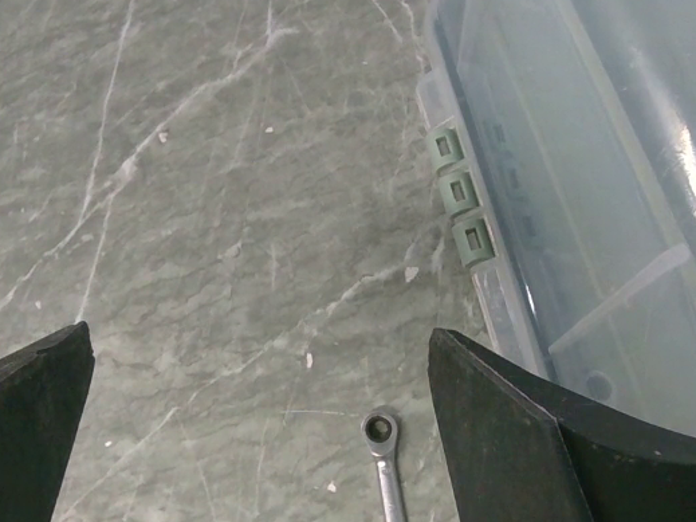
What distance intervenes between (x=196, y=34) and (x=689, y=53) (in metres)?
0.364

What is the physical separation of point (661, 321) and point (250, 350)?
0.237 m

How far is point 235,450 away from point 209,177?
17.2cm

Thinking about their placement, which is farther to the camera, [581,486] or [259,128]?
[259,128]

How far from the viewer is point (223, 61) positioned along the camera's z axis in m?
0.404

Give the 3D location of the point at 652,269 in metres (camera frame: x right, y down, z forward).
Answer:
(0.066, 0.002, 0.135)

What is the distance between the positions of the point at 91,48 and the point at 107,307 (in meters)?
0.211

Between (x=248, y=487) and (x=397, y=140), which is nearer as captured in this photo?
(x=248, y=487)

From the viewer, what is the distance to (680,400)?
13.6 centimetres

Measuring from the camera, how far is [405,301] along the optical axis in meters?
0.329

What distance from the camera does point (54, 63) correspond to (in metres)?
0.431

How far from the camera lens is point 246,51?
40.4 cm

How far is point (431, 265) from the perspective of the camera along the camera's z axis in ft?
1.095

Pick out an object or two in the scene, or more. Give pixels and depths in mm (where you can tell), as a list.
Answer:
- clear plastic box (643, 149)
- ratchet wrench (393, 503): 295 mm

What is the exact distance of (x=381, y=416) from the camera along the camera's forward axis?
1.004 ft

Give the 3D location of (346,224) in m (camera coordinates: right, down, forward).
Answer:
(-0.002, -0.022, 0.350)

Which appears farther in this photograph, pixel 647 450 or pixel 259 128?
pixel 259 128

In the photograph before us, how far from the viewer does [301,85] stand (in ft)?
1.272
